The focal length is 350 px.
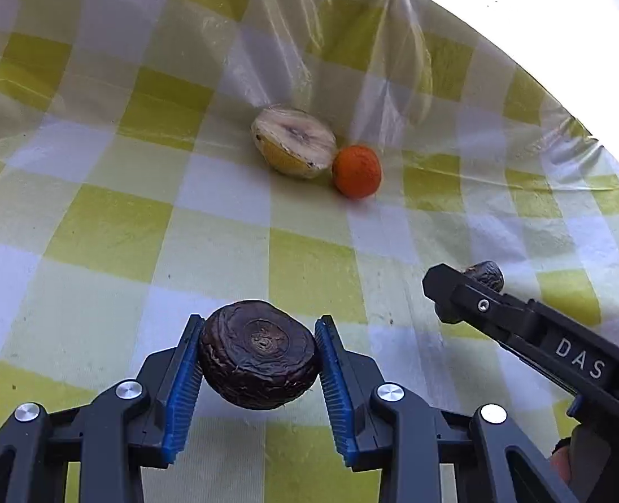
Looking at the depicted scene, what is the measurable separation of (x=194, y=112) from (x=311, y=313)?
163mm

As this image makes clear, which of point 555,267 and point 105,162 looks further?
point 555,267

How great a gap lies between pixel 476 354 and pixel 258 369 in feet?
0.568

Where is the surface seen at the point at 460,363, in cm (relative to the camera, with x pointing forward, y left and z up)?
(19.6, -9.6, -6.9)

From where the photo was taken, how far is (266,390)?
94 mm

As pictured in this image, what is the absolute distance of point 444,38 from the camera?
245 mm

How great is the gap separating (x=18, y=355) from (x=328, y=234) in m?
0.185

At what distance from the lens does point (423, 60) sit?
0.252 m

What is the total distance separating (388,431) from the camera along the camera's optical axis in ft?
0.224

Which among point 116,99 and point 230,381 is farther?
point 116,99

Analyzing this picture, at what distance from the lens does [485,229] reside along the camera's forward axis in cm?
27.5

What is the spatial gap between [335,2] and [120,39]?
0.159 metres

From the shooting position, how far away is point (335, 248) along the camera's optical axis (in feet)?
0.709

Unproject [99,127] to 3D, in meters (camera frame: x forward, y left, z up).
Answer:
(0.196, 0.142, 0.085)

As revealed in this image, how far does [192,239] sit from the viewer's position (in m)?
0.175

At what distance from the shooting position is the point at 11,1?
0.125m

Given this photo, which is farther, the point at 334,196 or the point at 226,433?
the point at 334,196
